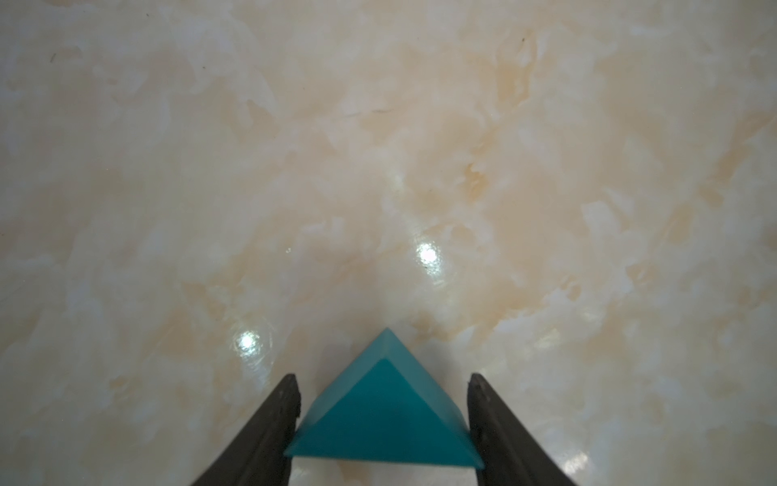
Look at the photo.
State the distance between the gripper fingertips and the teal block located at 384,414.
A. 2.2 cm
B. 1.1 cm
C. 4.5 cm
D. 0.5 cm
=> A
